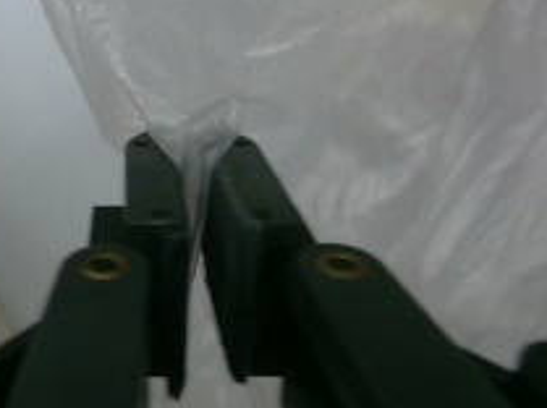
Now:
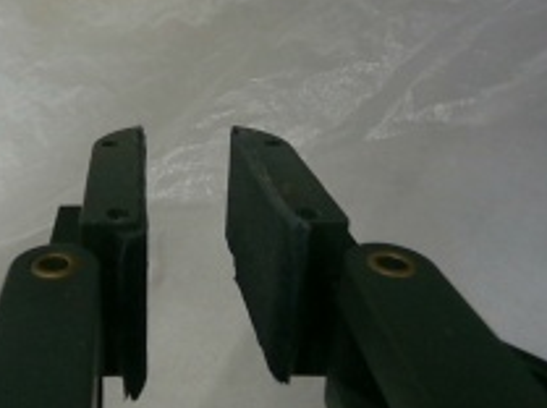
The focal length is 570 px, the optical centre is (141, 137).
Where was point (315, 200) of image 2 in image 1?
on the gripper
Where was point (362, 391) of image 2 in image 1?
on the gripper
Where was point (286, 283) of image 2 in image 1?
on the gripper
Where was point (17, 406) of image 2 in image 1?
on the gripper
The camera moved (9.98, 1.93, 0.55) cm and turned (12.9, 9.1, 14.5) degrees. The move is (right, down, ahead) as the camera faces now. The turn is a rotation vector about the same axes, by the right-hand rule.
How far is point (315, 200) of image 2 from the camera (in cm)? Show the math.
In image 1: it moves with the camera, so can't triangulate
Depth by eye ≈ 8.0 cm
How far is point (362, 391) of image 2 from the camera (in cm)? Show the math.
In image 1: it moves with the camera, so can't triangulate
Depth by eye ≈ 6.8 cm
